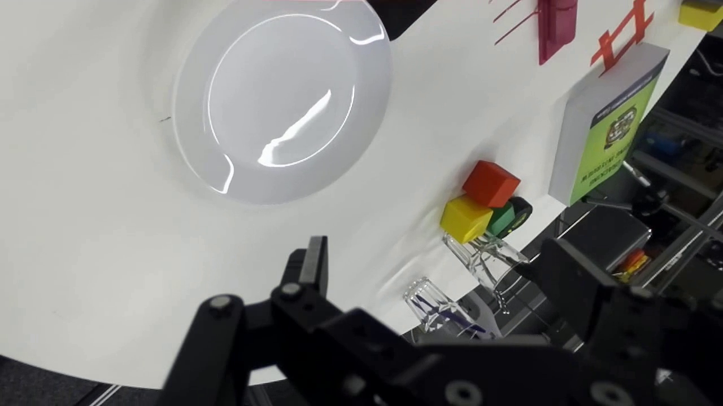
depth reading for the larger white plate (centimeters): 30.4
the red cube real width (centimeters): 6.6
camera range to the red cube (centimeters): 54.2
